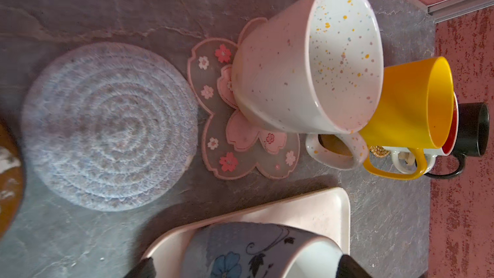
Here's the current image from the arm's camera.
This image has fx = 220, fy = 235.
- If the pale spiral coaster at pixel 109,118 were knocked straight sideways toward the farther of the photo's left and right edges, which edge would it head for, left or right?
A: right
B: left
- A
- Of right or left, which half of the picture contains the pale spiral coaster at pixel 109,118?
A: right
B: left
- B
